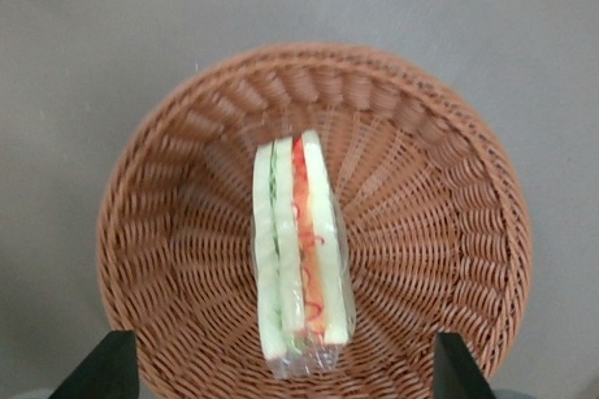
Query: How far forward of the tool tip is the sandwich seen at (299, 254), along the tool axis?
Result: 12.6 cm
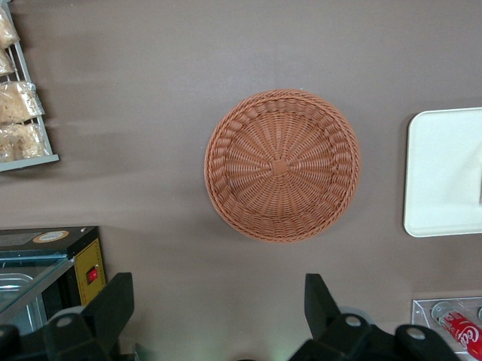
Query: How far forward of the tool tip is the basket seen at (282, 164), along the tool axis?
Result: 43.7 cm
